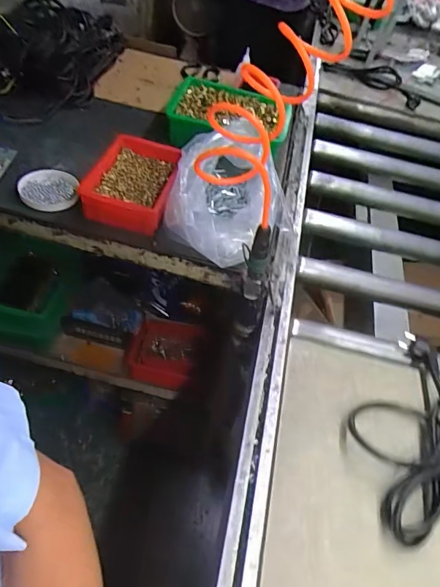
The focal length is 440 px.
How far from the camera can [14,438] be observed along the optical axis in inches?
14.00

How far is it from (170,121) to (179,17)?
4.356ft

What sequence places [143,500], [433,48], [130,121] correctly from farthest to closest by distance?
1. [433,48]
2. [143,500]
3. [130,121]

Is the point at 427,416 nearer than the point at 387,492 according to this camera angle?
No

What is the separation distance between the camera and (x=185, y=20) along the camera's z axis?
6.252 ft

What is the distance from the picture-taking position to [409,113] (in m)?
1.314

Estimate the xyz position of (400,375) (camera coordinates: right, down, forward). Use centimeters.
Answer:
(26.7, 12.1, 65.5)

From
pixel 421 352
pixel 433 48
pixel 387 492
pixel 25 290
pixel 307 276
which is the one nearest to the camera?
pixel 387 492

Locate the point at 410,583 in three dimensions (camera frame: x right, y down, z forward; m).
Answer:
(0.199, 0.302, 0.461)

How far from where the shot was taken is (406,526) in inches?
19.43

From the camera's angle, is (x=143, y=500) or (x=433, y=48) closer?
(x=143, y=500)

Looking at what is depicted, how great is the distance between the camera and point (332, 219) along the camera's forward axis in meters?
0.913

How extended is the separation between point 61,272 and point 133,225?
425 mm

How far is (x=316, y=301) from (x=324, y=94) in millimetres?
608

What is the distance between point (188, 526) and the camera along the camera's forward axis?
3.932ft

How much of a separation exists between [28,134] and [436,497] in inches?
35.03

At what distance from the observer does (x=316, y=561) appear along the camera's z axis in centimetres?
47.6

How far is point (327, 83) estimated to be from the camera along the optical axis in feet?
4.274

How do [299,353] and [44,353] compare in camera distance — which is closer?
[299,353]

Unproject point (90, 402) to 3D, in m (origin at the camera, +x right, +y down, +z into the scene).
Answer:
(-0.394, 0.332, 1.351)

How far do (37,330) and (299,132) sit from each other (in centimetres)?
77.9

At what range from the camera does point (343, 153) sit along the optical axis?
3.657ft

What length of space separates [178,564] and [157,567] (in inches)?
2.25
